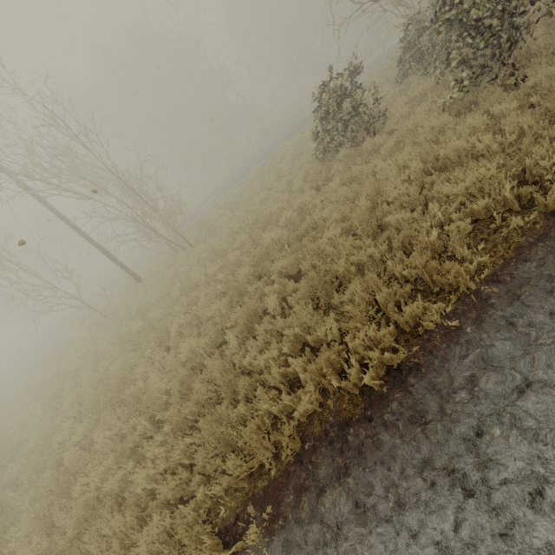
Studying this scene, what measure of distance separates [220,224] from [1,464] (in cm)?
1103

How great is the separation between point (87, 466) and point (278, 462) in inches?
191

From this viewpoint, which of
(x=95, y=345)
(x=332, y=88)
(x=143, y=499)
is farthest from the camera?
(x=95, y=345)

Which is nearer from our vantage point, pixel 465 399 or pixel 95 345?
pixel 465 399

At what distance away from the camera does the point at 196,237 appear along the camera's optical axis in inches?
603

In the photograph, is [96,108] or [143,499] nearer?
[143,499]

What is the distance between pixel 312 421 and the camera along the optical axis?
378 cm

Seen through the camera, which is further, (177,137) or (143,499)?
(177,137)

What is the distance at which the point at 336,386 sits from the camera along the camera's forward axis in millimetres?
3920

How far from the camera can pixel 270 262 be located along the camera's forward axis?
7.43m

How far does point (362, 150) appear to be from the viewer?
26.4 ft

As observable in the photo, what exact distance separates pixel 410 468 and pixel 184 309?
7.49 meters

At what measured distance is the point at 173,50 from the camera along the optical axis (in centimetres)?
3059

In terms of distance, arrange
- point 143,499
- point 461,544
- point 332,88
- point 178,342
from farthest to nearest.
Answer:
1. point 332,88
2. point 178,342
3. point 143,499
4. point 461,544

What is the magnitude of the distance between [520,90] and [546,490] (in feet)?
23.7

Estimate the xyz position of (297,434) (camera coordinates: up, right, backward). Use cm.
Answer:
(-209, 27, -369)

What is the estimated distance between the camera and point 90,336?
1325 cm

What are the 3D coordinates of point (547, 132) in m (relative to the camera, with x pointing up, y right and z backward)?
(2.38, 4.43, -4.55)

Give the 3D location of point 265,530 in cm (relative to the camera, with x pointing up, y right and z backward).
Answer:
(-293, -14, -322)

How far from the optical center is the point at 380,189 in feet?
19.7

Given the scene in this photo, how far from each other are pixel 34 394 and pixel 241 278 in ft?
39.4
